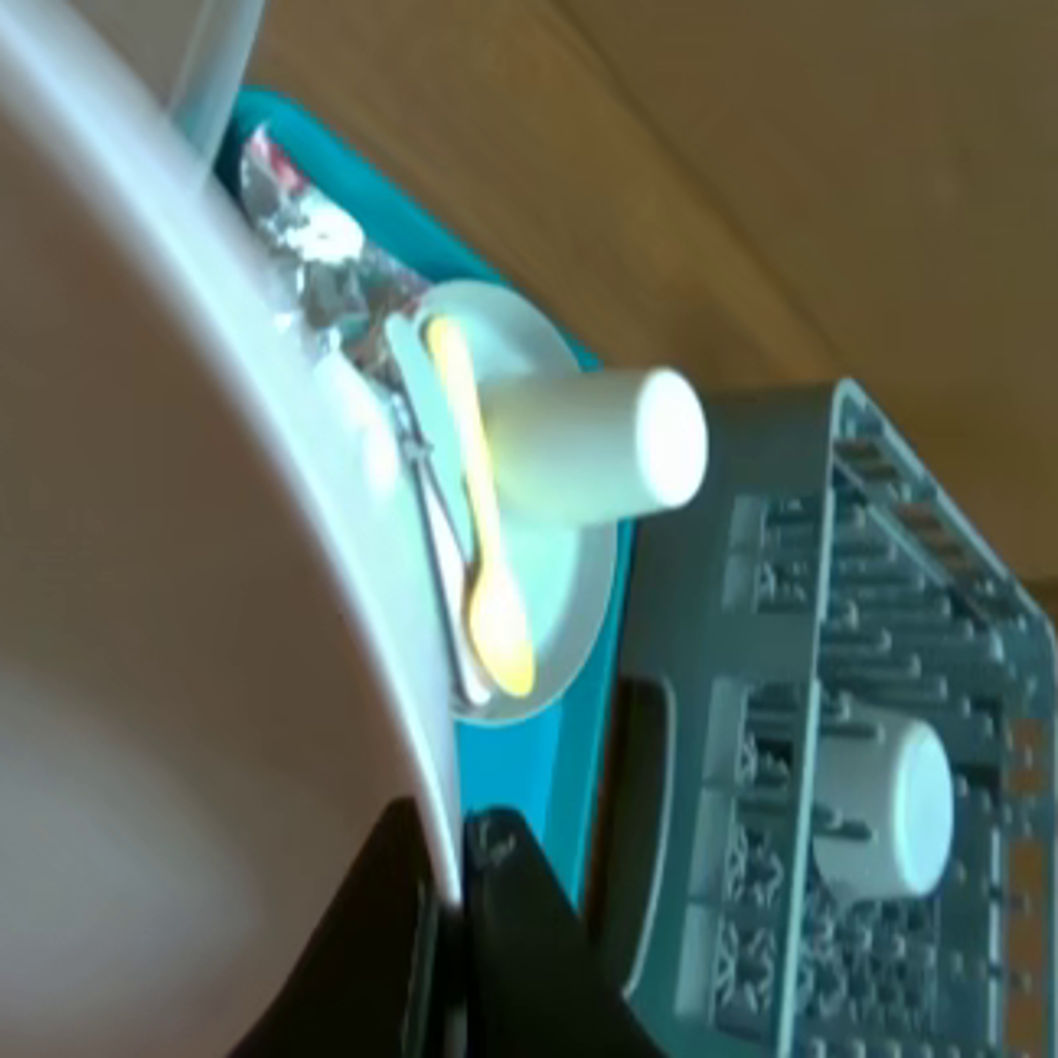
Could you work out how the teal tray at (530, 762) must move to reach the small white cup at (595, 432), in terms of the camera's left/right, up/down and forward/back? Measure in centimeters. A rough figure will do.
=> right by 2 cm; up by 15 cm; back by 6 cm
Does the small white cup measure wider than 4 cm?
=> yes
